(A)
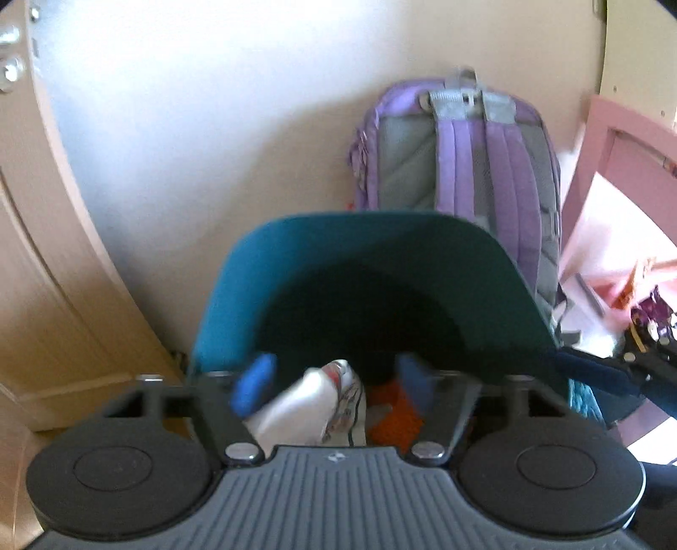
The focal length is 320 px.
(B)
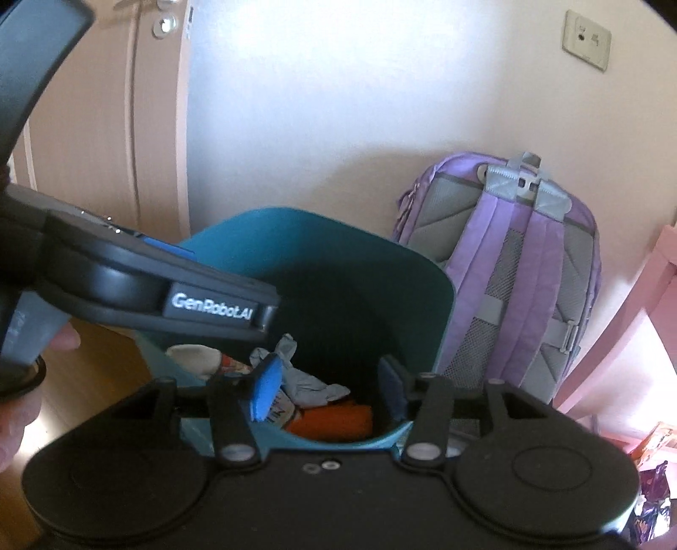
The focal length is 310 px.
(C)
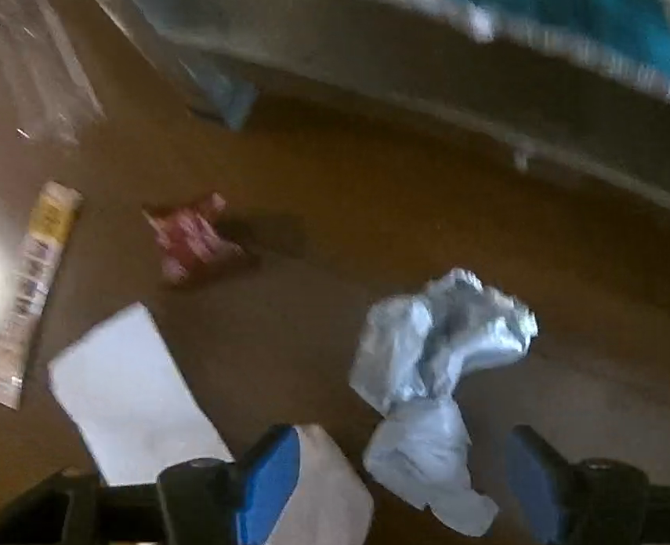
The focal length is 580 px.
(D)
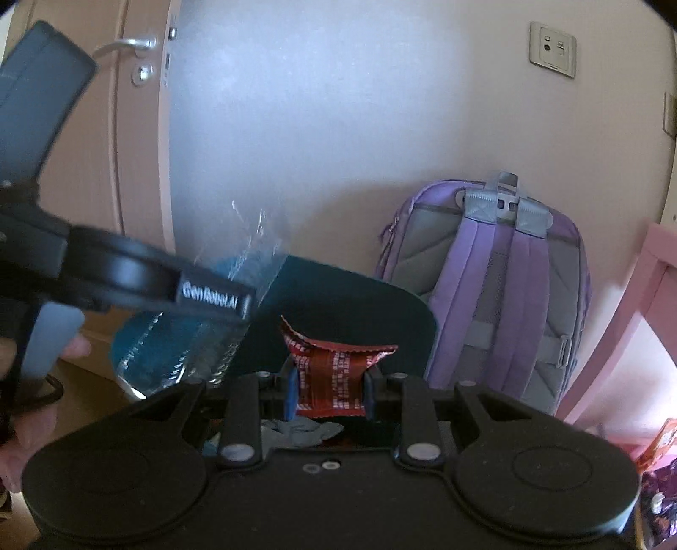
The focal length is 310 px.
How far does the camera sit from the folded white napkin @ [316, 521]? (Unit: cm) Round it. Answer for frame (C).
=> about 27 centimeters
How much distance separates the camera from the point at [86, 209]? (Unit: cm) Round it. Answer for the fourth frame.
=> about 58 centimeters
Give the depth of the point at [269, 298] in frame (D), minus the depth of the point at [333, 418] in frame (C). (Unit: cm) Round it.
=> 6 centimeters
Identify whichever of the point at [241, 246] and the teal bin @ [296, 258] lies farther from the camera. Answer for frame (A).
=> the teal bin @ [296, 258]
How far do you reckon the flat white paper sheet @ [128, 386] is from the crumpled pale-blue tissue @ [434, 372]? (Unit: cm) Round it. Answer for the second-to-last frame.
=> about 18 centimeters
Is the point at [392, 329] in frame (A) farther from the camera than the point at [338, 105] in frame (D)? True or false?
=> false
